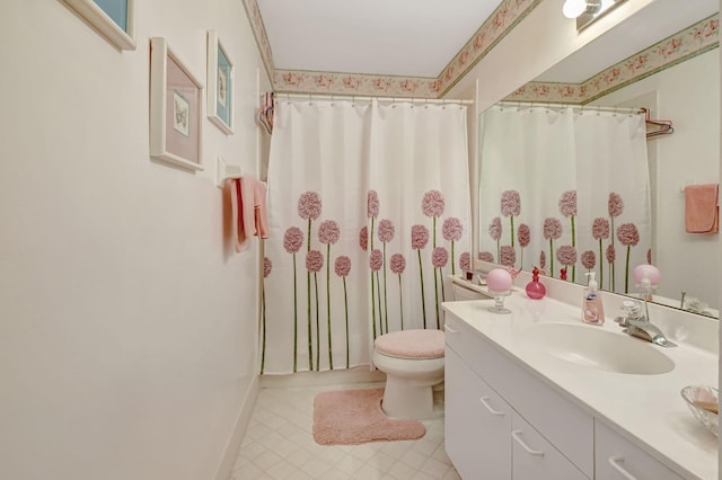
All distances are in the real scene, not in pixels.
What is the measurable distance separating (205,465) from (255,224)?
982 mm

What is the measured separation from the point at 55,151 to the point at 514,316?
1432 millimetres

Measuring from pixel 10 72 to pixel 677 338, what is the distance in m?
1.67

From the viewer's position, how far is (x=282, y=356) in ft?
7.34

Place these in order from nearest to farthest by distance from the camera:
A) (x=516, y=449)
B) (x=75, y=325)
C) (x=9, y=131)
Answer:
(x=9, y=131) < (x=75, y=325) < (x=516, y=449)

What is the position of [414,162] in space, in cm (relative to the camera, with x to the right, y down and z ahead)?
(38, -55, 230)

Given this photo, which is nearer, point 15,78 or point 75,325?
point 15,78

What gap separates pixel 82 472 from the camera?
0.55 metres

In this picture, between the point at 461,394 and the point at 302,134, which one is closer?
the point at 461,394

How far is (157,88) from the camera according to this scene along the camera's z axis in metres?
0.77

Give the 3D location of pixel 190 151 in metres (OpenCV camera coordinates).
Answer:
(-0.51, -0.26, 0.97)

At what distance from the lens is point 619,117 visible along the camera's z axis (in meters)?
1.28

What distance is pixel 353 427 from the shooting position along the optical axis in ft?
5.99

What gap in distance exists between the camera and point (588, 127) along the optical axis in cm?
143

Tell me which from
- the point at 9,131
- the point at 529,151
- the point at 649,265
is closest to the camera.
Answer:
the point at 9,131

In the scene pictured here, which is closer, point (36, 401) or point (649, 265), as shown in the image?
point (36, 401)

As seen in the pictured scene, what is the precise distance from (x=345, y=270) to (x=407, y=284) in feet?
1.47

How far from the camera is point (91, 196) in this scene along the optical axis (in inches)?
22.5

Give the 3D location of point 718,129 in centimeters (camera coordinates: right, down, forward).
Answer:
(100, -31, 91)

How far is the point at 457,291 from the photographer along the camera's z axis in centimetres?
216

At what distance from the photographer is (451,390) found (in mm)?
1433

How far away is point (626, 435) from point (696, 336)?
0.66 m

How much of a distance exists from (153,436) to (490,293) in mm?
1374
